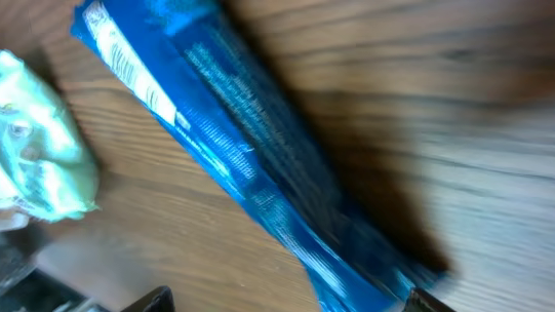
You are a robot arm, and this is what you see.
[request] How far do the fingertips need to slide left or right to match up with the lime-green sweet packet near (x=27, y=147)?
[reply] Roughly 6.9 inches left.
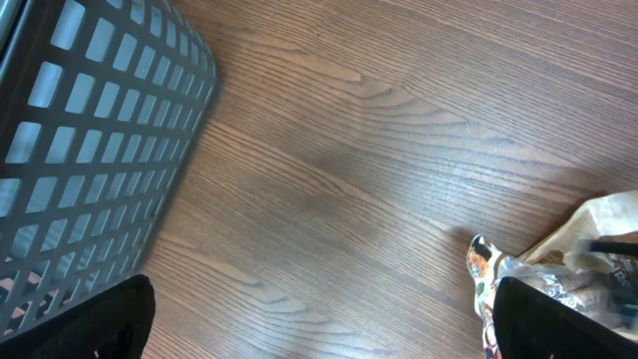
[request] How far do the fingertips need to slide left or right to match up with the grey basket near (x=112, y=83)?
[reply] Roughly 6.1 inches left.
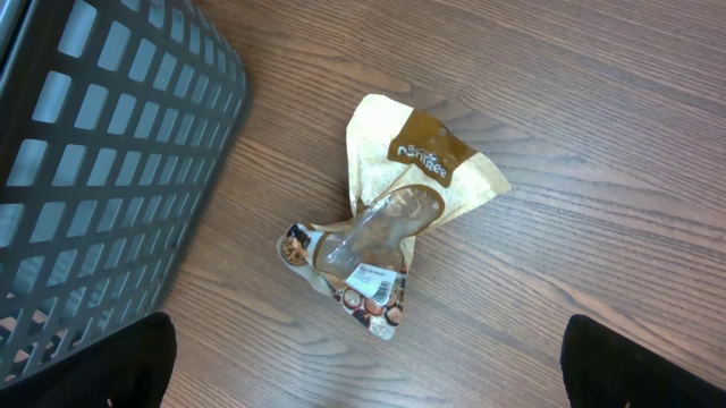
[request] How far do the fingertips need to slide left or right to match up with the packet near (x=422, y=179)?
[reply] Roughly 2.0 inches right.
